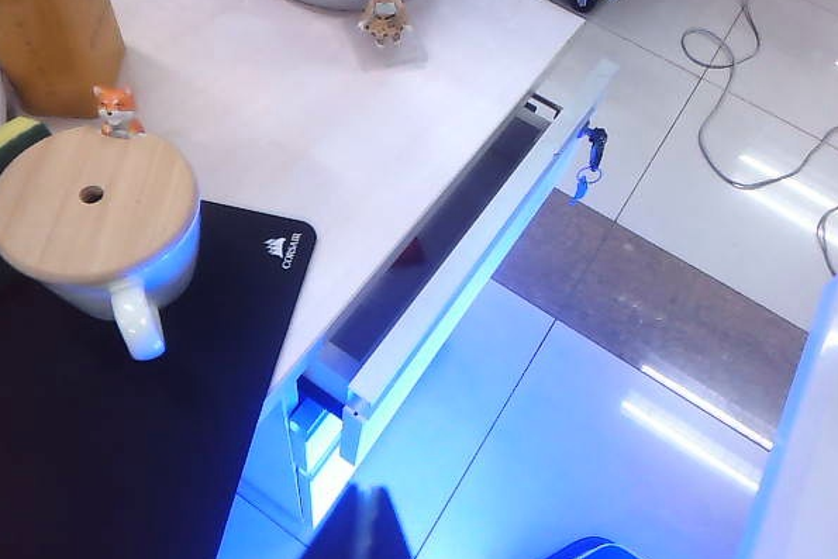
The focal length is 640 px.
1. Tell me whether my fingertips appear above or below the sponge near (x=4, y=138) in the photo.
In the photo, the fingertips are below the sponge near (x=4, y=138).
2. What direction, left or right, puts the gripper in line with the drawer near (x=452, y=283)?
Confirmed: right.
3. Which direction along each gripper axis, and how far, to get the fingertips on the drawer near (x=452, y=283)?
Using the gripper's own axes, the move from the fingertips to the drawer near (x=452, y=283) is 0.023 m right, 0.162 m down and 0.310 m forward.
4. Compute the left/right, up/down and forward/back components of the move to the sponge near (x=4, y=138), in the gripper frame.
You'd move 0.236 m left, 0.047 m down and 0.283 m forward.
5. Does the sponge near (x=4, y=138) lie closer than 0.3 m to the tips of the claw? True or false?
false
